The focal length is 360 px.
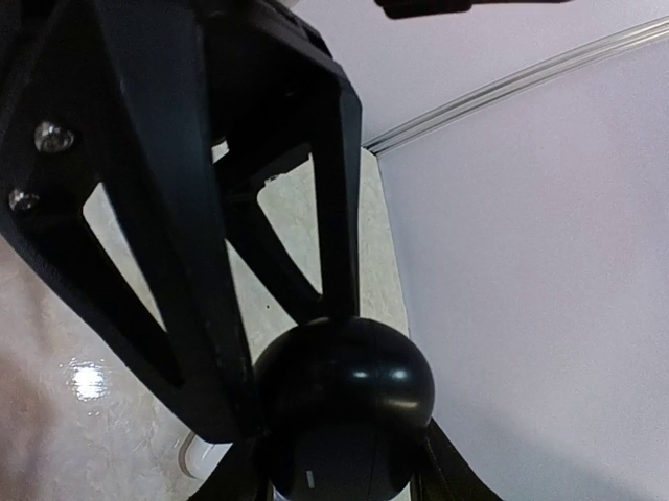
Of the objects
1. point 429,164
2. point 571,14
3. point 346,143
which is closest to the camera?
point 346,143

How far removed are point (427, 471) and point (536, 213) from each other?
23.86 inches

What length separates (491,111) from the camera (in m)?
0.643

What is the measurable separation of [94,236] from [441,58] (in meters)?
0.656

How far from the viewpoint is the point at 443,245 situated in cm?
66.6

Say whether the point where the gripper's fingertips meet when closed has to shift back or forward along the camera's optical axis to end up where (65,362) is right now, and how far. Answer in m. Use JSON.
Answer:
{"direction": "forward", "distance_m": 0.115}

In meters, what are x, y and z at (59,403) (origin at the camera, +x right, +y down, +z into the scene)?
(-0.207, 0.116, 0.193)

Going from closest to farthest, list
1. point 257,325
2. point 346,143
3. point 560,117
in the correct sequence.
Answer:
point 346,143, point 257,325, point 560,117

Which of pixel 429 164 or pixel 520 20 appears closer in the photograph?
pixel 520 20

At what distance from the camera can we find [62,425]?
0.619 feet

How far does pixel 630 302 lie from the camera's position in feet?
1.422

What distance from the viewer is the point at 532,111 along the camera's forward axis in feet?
1.929

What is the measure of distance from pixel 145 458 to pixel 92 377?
0.081m

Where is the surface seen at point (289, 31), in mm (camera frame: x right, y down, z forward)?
(-12, -56, 79)

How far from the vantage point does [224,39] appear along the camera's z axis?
0.207ft

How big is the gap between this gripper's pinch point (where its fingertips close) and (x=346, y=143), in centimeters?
8.2

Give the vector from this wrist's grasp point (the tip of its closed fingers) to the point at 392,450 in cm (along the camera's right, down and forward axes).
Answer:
(1.0, -1.1, -2.9)

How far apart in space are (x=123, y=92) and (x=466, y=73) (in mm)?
714

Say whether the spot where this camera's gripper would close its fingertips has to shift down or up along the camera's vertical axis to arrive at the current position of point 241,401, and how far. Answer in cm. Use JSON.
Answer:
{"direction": "up", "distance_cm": 2.6}

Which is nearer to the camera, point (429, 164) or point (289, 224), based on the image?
point (289, 224)

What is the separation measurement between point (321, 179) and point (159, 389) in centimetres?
6.8

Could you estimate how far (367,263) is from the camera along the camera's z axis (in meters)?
0.603

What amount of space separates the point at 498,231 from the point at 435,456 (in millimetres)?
606

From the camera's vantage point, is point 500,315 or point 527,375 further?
point 500,315

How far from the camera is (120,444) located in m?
0.220

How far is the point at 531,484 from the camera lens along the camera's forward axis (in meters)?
0.461

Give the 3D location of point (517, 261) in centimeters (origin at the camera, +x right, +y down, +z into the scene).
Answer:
(32.0, 2.2, 57.2)
